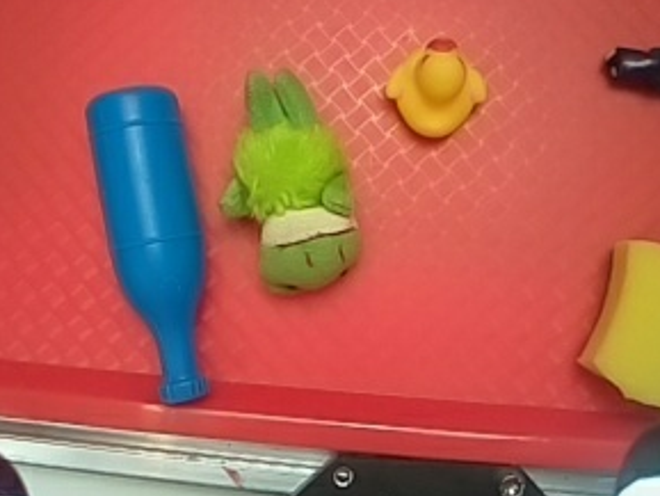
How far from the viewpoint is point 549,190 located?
0.29 metres

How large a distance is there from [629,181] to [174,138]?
170mm

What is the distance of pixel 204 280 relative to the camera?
283mm

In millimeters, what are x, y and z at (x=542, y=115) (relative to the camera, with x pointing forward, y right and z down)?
(288, 81, -50)

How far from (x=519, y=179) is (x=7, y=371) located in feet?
0.68

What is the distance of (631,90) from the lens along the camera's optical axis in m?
0.29

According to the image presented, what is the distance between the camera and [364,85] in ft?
0.95

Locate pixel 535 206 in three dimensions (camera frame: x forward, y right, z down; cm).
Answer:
(28.6, 7.8, -1.5)

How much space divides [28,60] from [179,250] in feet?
0.34

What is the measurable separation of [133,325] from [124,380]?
21mm

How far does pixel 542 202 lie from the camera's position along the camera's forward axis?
28.6 cm

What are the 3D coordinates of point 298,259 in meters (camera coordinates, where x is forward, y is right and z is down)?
(0.258, -0.011, 0.004)

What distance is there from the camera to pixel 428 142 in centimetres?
28.7

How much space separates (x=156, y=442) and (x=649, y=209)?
0.21 meters

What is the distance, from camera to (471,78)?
0.27m

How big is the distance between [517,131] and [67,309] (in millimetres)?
184

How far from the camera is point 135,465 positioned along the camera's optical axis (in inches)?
11.16

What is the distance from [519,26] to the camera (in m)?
0.29
